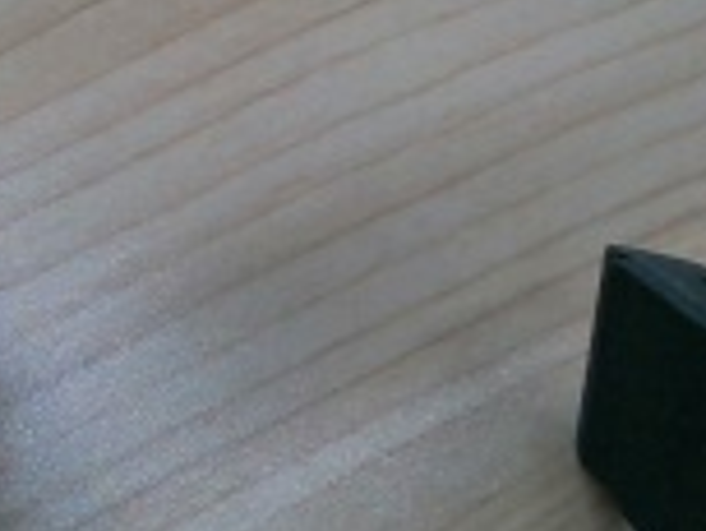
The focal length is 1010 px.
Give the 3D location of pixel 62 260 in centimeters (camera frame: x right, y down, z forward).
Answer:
(-3.4, -0.1, 11.3)

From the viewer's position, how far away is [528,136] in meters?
0.132

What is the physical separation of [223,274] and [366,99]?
0.032m

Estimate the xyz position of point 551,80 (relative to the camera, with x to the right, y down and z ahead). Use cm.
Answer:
(2.5, -2.4, 13.7)

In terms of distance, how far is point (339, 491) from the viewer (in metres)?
0.106

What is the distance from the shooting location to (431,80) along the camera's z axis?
0.440ft

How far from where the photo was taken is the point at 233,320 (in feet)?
0.372

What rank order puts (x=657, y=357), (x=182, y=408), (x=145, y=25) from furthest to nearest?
(x=145, y=25), (x=182, y=408), (x=657, y=357)

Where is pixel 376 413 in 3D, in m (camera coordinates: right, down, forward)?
(0.002, 0.016, 0.111)

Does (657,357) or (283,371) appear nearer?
(657,357)

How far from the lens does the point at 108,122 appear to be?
0.123 metres

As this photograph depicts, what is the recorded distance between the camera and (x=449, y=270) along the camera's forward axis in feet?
0.397

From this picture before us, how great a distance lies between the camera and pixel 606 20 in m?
0.144

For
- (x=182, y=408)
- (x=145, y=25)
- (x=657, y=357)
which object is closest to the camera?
(x=657, y=357)

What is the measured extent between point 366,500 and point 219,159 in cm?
4.5

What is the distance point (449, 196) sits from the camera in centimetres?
12.6

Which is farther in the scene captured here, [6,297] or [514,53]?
[514,53]

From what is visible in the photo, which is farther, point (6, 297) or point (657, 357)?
point (6, 297)

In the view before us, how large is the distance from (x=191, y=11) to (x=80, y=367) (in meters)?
0.053

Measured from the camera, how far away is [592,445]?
0.110 m

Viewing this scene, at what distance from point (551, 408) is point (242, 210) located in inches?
1.63

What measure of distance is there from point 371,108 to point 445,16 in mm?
20
